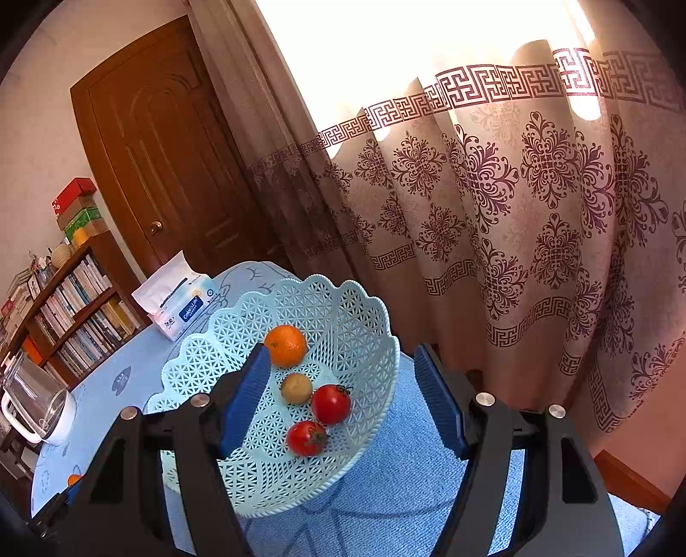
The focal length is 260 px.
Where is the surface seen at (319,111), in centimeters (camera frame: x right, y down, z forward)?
(-5.4, -45.4, 60.0)

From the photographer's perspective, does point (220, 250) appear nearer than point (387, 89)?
No

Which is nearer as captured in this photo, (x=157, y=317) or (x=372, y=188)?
(x=157, y=317)

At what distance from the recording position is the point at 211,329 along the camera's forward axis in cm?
25.2

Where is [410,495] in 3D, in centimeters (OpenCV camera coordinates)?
(4.1, 12.3, 10.9)

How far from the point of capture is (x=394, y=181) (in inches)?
19.74

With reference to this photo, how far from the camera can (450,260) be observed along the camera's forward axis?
589 millimetres

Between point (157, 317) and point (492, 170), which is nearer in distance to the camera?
point (492, 170)

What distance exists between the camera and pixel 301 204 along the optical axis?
0.990 m

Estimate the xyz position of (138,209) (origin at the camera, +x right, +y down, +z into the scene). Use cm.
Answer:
(-106.0, -37.3, 104.8)

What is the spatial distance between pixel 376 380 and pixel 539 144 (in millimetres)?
375

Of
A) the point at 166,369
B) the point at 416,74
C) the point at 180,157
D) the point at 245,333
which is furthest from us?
the point at 180,157

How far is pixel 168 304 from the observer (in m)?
0.372

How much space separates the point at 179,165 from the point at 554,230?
4.900ft

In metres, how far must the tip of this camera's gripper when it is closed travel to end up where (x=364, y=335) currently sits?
0.071

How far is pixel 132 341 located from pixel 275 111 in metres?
0.880

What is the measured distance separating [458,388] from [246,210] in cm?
140.3

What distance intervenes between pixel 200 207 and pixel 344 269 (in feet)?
2.683

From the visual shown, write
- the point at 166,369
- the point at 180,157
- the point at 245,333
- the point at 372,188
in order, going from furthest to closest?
1. the point at 180,157
2. the point at 372,188
3. the point at 245,333
4. the point at 166,369

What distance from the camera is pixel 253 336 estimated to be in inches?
10.29

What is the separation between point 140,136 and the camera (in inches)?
36.23

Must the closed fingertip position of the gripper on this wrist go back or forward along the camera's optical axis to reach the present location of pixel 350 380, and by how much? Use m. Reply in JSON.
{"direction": "forward", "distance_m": 0.067}

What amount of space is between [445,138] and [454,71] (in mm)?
177

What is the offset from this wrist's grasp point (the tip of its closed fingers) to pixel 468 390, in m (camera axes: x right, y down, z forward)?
(0.043, 0.001, -0.052)

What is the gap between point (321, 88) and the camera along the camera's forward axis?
1.849 feet

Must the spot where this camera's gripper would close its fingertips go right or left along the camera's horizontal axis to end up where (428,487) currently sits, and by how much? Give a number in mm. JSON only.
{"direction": "right", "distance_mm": 49}

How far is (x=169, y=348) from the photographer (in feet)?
1.154
